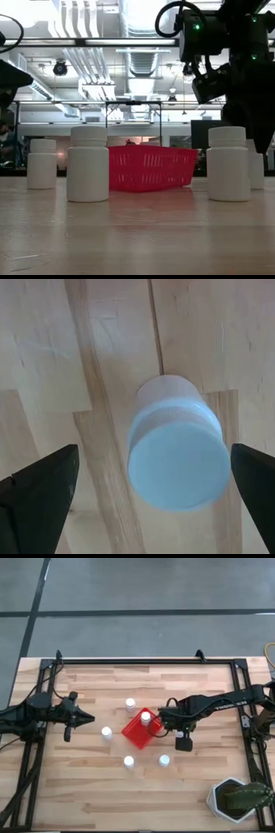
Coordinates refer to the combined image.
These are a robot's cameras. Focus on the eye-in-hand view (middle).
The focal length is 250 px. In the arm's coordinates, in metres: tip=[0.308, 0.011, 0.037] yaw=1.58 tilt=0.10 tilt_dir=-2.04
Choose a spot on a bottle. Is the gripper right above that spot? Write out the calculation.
Bottle: pixel (177, 451)
Where the gripper would land: (161, 457)
Offset right in the image ≈ 0.004 m
Offset up in the image ≈ 0.014 m
Image right, in the arm's axes = (cos(yaw), sin(yaw)) = (cos(1.58), sin(1.58)) = (-0.009, 1.000)
Image up, in the arm's axes = (-sin(yaw), cos(yaw)) = (-1.000, -0.009)
Move = offset right · image right + offset up · image up = 0.004 · (-0.009, 1.000) + 0.014 · (-1.000, -0.009) = (-0.014, 0.004) m
New position = tip + move = (0.308, 0.011) + (-0.014, 0.004) = (0.294, 0.015) m
Length of the move = √((-0.014)² + 0.004²) = 0.015 m
Lined up (within 0.02 m)? 0.015 < 0.02, so yes
